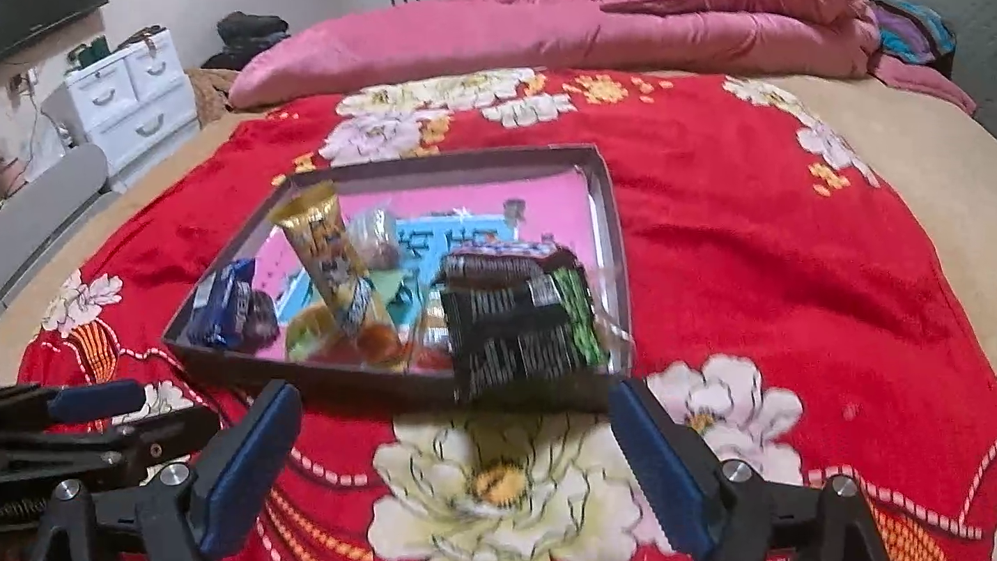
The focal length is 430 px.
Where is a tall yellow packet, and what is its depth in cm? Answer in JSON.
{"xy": [310, 219], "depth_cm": 22.3}
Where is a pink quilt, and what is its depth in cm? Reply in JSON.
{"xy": [681, 8], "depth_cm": 57.6}
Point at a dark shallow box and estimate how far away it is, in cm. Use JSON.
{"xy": [337, 386], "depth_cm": 21.9}
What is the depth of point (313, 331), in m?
0.233
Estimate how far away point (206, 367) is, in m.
0.244
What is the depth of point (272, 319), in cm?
27.3
